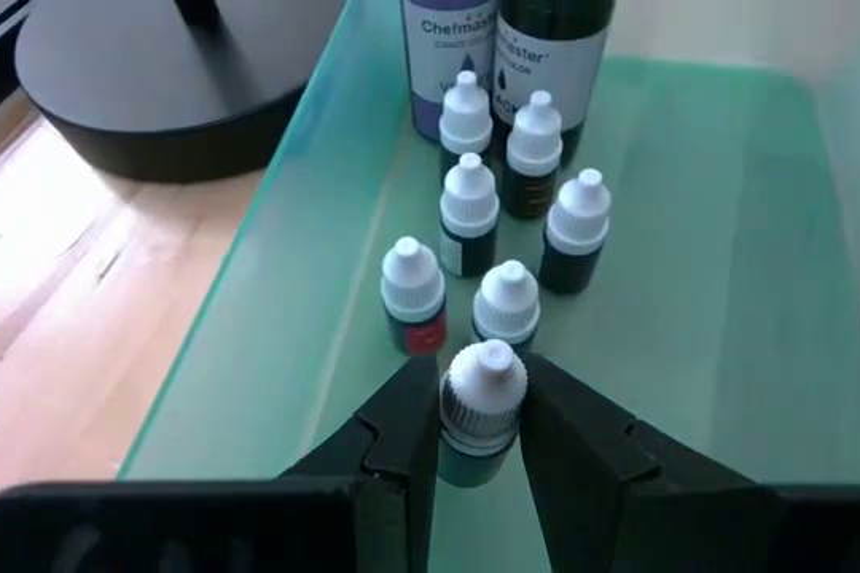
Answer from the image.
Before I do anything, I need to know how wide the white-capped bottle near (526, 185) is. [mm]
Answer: Approximately 17 mm.
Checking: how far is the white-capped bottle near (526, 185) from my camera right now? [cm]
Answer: Looks like 17.5 cm.
